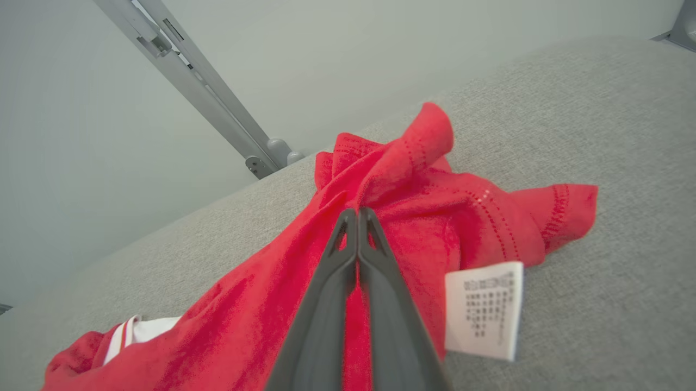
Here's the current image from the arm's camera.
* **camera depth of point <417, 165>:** 128 millimeters.
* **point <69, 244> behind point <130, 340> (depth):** 447 millimeters.
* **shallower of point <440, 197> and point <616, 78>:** Point <440, 197>.
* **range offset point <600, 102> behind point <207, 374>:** 61 millimeters.
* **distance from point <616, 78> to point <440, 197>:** 205 millimeters.
